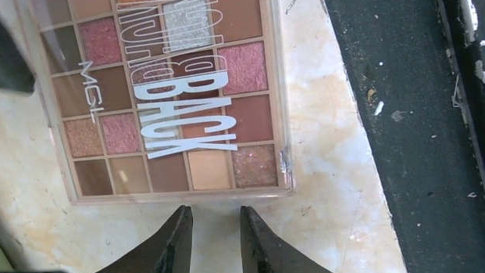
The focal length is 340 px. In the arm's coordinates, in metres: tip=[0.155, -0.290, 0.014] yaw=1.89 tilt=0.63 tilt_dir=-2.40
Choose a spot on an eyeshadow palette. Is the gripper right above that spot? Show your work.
Eyeshadow palette: pixel (155, 56)
Going straight down, the gripper lands at: (219, 210)
Gap right in the image ≈ -0.027 m
Gap up in the image ≈ 0.067 m
Image right, in the arm's axes = (cos(yaw), sin(yaw)) = (cos(1.89), sin(1.89)) = (-0.314, 0.949)
Image up, in the arm's axes = (-sin(yaw), cos(yaw)) = (-0.949, -0.314)
Move = gap right · image right + gap up · image up = -0.027 · (-0.314, 0.949) + 0.067 · (-0.949, -0.314) = (-0.055, -0.047) m
Target = tip + move = (0.155, -0.290) + (-0.055, -0.047) = (0.100, -0.337) m
Length of the move = √((-0.055)² + (-0.047)²) = 0.072 m
Lined up (within 0.02 m)? 0.072 ≥ 0.02, so no
